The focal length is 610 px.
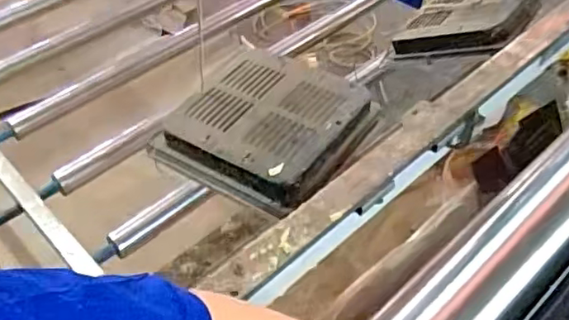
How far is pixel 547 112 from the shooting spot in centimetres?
178.8

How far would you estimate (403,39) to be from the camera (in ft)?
4.469

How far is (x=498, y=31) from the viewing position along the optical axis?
1.241 metres

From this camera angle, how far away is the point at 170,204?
1.372m

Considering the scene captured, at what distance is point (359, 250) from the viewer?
88.99 inches

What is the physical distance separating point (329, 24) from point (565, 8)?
82.5 centimetres

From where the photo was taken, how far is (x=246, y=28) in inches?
114.48

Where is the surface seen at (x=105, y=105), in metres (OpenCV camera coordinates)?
(-0.670, -0.207, 2.252)

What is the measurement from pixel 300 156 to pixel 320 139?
0.051 meters

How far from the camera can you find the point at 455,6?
137.1cm

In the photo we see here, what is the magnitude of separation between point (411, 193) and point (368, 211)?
4.597ft

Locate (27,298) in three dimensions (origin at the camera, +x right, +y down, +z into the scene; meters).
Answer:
(-0.126, 0.067, 0.299)

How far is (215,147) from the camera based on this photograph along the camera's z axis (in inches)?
37.40

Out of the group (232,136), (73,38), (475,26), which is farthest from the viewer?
(73,38)

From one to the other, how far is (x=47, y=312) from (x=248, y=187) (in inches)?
25.11

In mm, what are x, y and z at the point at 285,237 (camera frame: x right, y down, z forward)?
(0, 106, 857)

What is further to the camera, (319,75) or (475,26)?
(475,26)

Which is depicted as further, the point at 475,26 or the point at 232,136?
the point at 475,26

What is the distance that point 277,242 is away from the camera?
2.793 ft

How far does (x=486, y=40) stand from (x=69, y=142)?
1625mm

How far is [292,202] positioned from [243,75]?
29.3 centimetres

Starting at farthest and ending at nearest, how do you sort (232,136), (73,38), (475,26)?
(73,38), (475,26), (232,136)
